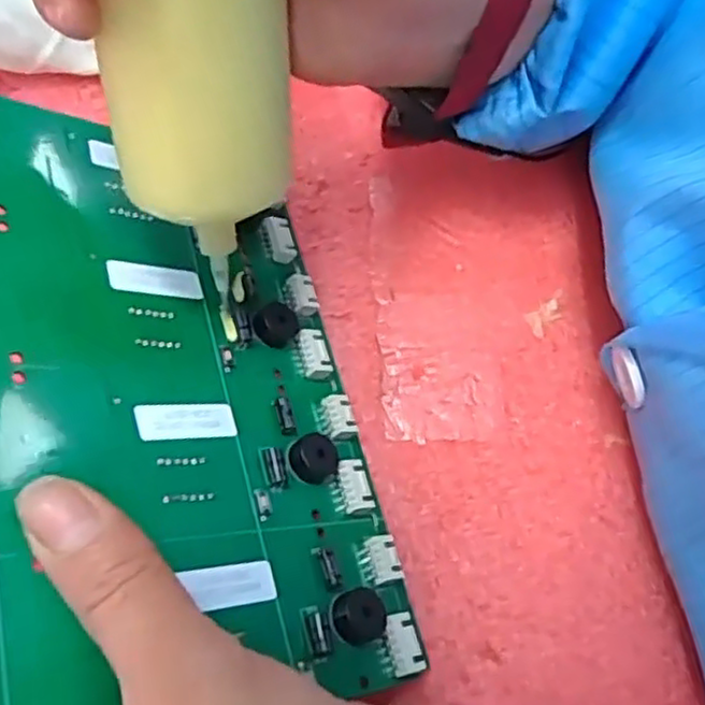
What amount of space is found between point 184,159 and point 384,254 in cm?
10.5

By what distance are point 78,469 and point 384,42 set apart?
0.13 meters

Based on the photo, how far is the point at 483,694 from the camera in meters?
0.22

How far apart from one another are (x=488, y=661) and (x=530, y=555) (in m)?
0.03

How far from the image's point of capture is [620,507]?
0.24 meters

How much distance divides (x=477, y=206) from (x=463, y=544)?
125 mm

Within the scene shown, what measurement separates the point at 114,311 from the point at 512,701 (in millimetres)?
157

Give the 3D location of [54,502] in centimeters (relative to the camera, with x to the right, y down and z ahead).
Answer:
(-6.5, 3.2, 16.3)

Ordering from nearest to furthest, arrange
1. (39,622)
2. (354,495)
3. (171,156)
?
(39,622) < (171,156) < (354,495)

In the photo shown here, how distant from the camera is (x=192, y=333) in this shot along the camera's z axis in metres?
0.22

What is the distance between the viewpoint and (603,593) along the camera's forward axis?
23.0 cm

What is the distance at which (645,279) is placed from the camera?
217mm

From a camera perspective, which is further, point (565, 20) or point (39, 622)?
point (565, 20)

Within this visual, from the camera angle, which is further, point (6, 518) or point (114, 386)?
point (114, 386)

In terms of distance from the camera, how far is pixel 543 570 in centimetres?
23.1

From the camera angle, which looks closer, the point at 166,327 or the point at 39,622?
the point at 39,622

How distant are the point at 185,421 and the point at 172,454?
1.1cm

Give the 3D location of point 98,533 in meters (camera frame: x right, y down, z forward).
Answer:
(-0.054, 0.039, 0.160)

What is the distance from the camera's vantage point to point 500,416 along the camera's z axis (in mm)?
251

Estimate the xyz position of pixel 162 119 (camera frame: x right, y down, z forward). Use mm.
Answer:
(-46, -56, 181)

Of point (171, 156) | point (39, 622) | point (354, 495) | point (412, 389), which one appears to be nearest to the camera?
point (39, 622)

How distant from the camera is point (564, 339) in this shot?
264 millimetres

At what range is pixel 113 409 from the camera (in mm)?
194
